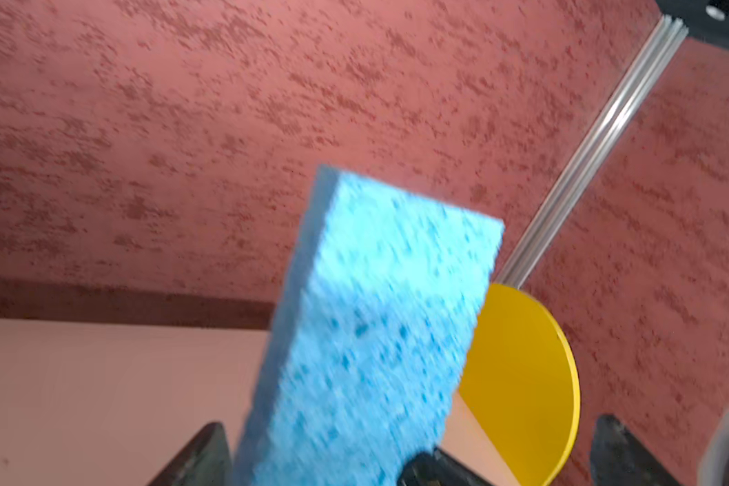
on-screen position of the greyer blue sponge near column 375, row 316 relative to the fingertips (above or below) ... above
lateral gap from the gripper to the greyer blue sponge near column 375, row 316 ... 0.9 cm left
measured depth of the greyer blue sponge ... 14.6 cm
